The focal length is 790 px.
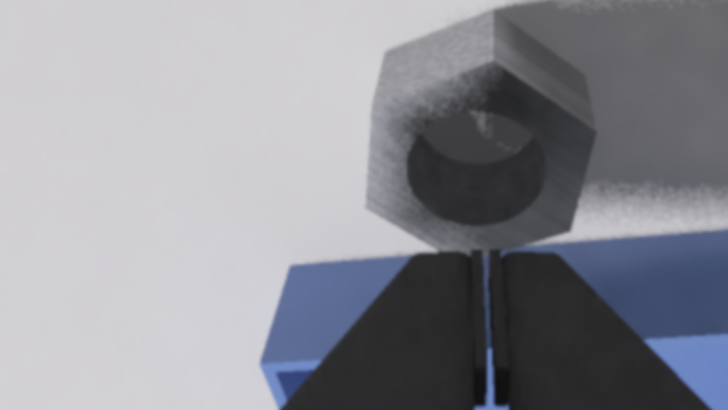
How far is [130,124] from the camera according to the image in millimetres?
140

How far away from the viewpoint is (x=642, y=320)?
125 millimetres

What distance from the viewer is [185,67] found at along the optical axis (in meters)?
0.13

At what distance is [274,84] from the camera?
131 millimetres

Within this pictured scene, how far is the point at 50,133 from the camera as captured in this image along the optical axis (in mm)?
144

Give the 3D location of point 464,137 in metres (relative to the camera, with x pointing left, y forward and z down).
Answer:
(-0.017, 0.132, -0.011)

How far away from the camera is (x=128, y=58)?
13.2 centimetres

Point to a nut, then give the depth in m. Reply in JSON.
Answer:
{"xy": [485, 192], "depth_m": 0.128}

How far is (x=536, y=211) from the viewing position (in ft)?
0.39

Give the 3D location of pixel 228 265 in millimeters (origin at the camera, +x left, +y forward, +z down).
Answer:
(26, 158, 12)

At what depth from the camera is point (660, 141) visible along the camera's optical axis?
12.7 cm
